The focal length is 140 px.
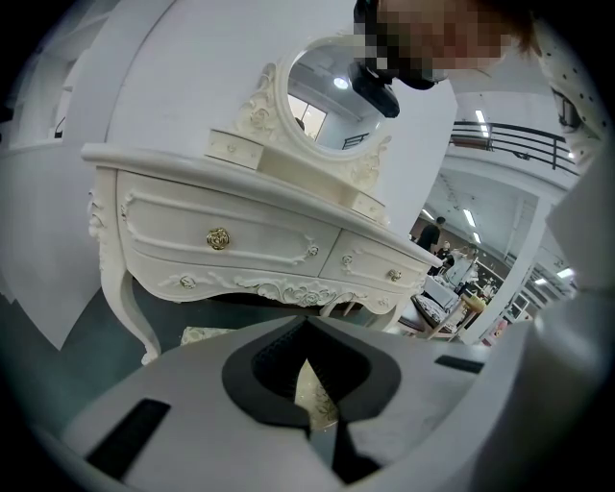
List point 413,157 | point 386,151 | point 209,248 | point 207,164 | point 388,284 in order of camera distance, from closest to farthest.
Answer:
point 207,164 < point 209,248 < point 388,284 < point 386,151 < point 413,157

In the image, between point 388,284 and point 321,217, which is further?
point 388,284

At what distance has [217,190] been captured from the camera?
0.16 m

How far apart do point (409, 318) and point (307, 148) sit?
979mm

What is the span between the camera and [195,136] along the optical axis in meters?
0.39

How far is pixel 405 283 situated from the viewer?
1.289 feet

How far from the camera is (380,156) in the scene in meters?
0.59

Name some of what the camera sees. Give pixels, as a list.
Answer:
- seat (315, 394)

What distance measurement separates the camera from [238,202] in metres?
0.18

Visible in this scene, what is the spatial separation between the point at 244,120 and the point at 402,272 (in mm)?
708

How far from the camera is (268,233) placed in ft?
0.73

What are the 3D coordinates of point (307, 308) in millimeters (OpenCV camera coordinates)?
(2, 458, 1013)

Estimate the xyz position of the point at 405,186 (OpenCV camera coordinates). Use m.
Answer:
(0.593, -0.357, 0.736)

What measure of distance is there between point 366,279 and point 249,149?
0.49 metres

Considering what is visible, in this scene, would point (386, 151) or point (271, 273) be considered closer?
point (271, 273)

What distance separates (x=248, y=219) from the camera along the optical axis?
0.647 feet

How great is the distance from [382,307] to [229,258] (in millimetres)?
452

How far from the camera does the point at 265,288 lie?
0.27 m
